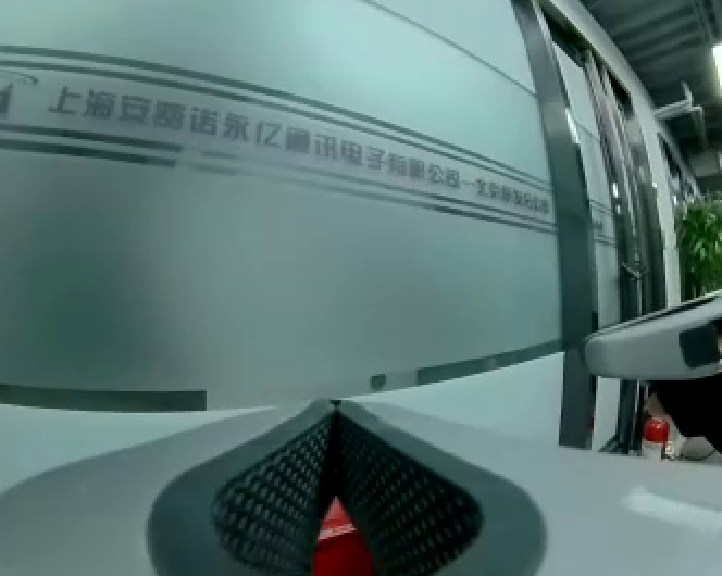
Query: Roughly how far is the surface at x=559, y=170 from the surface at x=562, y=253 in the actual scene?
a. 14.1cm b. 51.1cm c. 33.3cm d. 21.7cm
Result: c. 33.3cm
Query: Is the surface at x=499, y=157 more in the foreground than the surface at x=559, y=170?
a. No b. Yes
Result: b. Yes
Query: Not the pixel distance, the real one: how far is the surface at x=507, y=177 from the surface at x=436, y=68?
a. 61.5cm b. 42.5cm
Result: b. 42.5cm
